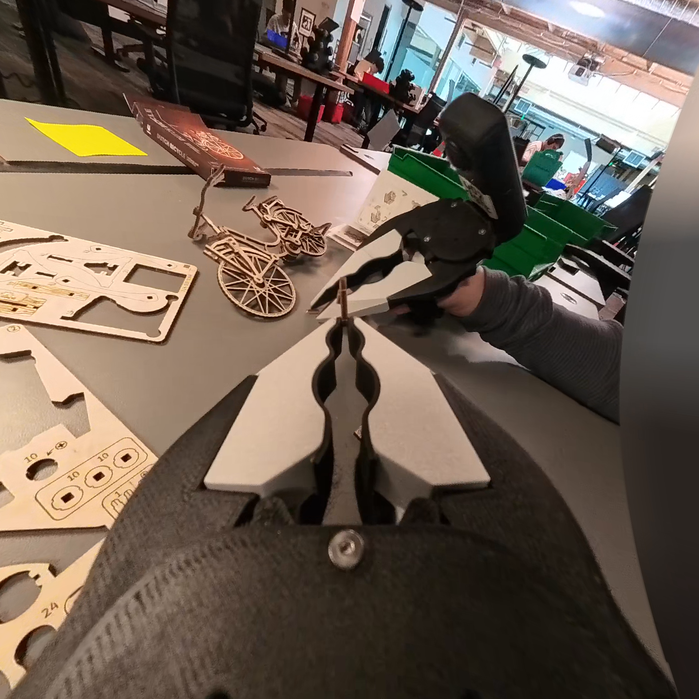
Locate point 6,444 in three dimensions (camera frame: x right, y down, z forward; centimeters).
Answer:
(-14.8, 4.1, 12.7)

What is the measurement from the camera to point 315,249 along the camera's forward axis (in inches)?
12.81

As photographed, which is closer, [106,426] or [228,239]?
[106,426]

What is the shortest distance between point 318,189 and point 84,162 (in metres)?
0.311

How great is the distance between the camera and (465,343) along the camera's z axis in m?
0.325

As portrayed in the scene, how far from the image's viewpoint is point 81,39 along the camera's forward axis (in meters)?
3.209

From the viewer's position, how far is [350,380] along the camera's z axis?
0.225 metres

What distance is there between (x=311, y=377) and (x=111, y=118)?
55.1 centimetres

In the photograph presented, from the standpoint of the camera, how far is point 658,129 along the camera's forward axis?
456.7cm

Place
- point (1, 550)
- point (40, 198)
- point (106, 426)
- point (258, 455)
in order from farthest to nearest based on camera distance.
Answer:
point (40, 198)
point (106, 426)
point (1, 550)
point (258, 455)

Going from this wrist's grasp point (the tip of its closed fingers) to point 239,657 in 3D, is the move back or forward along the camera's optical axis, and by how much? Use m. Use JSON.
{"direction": "back", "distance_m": 0.113}

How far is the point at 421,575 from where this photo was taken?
1.85 inches

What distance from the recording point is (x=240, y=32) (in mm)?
1579

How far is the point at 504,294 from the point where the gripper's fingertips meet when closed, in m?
0.199

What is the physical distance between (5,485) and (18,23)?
515.5cm

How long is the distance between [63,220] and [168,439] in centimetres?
21.6

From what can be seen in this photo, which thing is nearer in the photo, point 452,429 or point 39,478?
point 452,429

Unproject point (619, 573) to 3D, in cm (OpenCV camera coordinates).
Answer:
(17.6, 14.6, 19.2)

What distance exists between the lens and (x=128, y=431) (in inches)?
5.70

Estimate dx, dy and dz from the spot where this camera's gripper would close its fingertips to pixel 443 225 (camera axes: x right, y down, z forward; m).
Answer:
(0.079, -0.089, 0.094)

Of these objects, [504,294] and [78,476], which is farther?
[504,294]

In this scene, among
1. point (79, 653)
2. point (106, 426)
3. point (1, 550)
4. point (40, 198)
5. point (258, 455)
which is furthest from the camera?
point (40, 198)

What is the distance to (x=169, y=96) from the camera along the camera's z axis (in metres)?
1.598

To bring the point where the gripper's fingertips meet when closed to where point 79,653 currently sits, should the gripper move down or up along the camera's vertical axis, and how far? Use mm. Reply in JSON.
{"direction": "down", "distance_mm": 58}

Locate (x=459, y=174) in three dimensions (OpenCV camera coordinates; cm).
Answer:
(8.2, -13.0, 21.8)

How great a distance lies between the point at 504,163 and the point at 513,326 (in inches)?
6.12

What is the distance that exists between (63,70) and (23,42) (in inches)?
23.44
